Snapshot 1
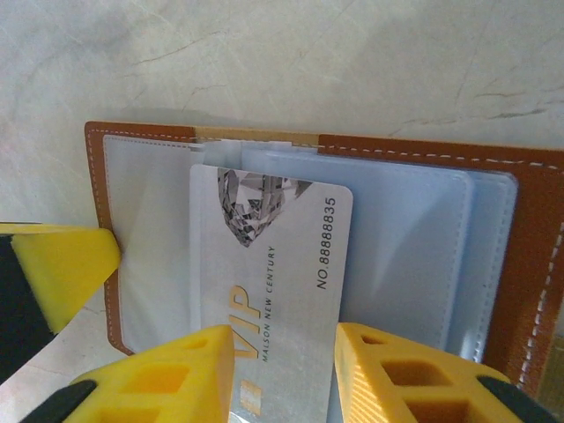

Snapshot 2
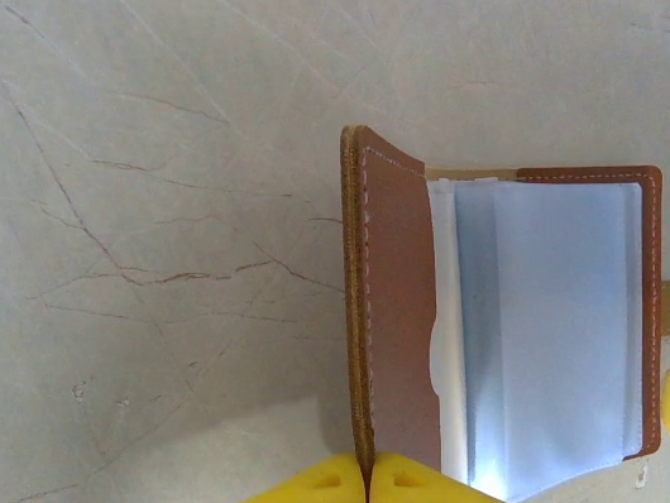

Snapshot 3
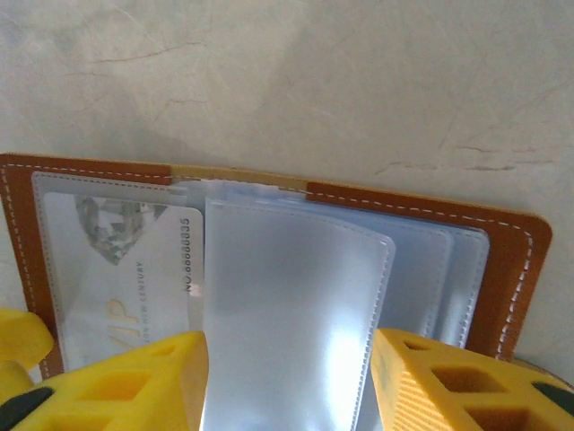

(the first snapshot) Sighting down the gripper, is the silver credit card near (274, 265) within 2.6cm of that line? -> yes
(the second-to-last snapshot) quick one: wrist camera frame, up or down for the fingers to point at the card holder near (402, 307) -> up
